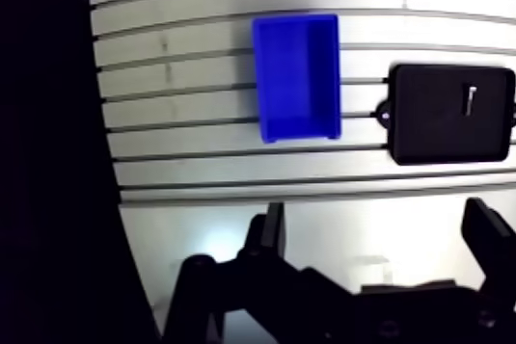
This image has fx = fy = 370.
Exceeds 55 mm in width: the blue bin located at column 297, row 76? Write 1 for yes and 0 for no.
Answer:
1
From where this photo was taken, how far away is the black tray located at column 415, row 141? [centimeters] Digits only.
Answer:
54.0
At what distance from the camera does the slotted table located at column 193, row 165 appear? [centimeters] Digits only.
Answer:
55.1
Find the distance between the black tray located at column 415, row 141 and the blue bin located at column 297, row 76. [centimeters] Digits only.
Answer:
19.8
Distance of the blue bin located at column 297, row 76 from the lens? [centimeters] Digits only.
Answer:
50.5
